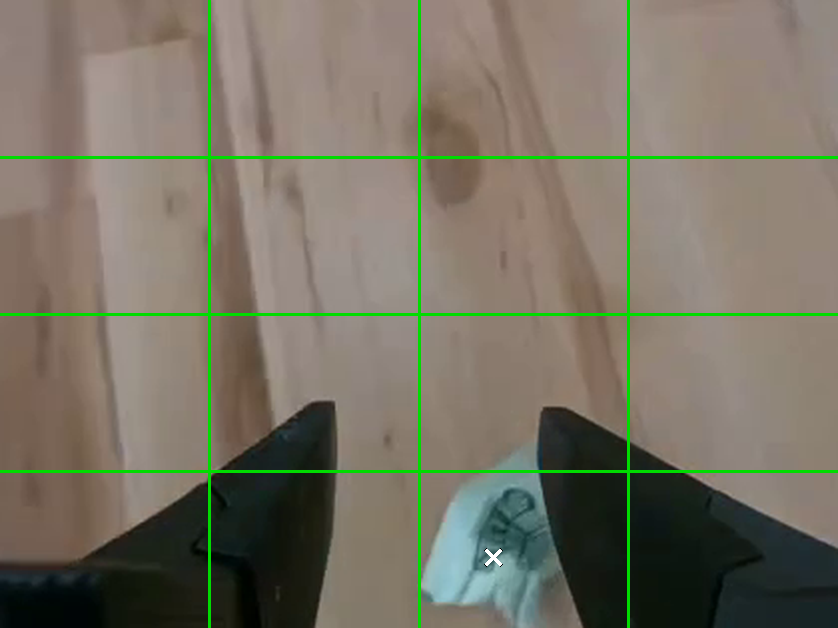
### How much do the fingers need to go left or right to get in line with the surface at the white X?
right by 0.018 metres

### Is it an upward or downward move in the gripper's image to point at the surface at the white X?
down

